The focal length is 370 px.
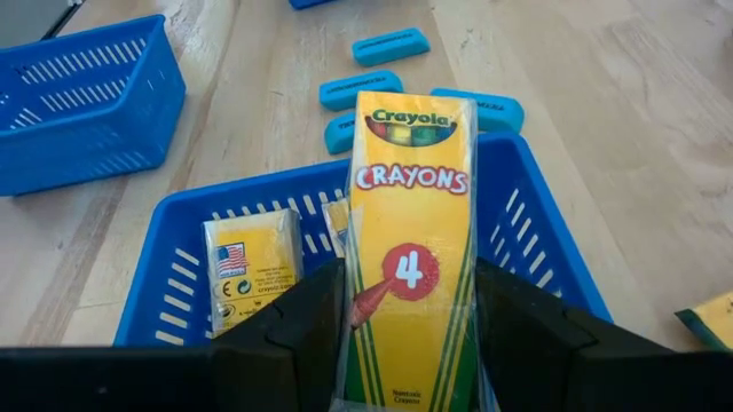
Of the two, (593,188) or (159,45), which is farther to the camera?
(159,45)

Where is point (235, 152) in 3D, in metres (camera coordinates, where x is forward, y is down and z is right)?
(0.254, -0.038, -0.091)

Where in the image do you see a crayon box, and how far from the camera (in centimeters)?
[411, 242], 9.7 centimeters

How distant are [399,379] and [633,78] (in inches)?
9.61

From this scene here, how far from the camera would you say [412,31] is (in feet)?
0.924

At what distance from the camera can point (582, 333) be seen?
6.2 centimetres

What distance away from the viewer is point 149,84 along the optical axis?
0.796 feet

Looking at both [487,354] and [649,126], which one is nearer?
[487,354]

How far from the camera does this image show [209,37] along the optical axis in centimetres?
36.2

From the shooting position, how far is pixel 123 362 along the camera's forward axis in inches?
1.39

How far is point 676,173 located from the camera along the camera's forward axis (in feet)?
0.607

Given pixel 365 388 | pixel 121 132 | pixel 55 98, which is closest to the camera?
pixel 365 388

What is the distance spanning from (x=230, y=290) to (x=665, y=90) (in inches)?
10.29

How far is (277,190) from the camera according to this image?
0.153 m

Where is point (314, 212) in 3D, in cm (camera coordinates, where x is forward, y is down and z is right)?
(15.9, 0.2, -2.3)

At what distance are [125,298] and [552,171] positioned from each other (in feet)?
0.794

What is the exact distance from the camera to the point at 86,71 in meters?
0.291

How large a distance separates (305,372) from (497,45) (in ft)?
0.905
